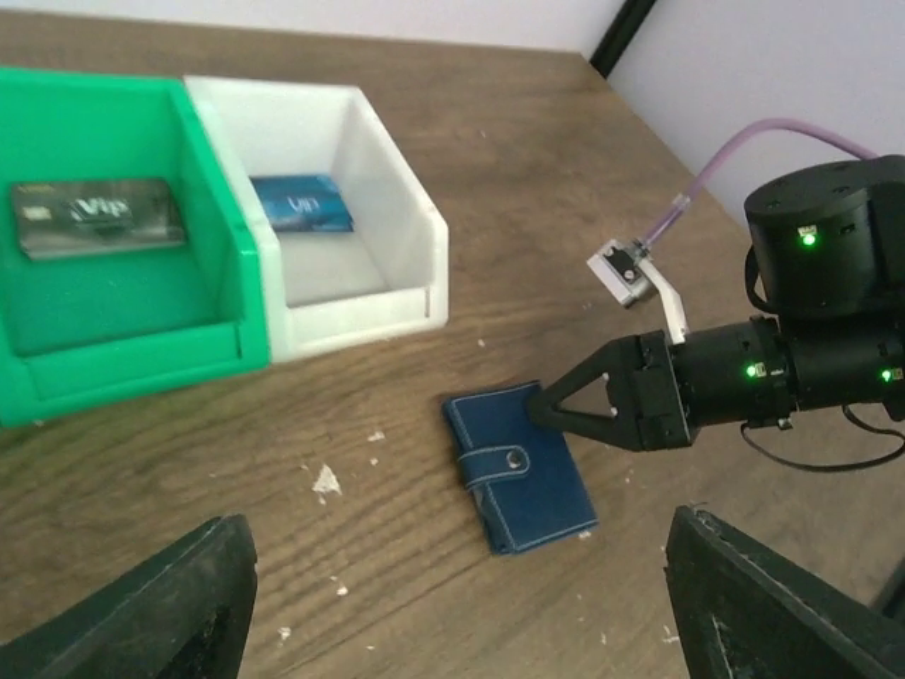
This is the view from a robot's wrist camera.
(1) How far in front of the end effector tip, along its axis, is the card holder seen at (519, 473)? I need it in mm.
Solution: 202mm
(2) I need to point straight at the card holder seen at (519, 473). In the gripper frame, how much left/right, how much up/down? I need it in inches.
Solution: 1.4in to the right, then 5.6in down
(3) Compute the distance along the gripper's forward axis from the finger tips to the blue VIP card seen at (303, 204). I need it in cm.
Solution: 34.8cm
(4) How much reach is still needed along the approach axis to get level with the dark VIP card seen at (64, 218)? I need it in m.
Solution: 0.258m
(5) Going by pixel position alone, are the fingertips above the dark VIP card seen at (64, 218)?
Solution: no
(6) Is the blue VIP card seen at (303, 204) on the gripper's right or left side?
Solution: left
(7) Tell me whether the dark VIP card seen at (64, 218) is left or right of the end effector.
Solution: left
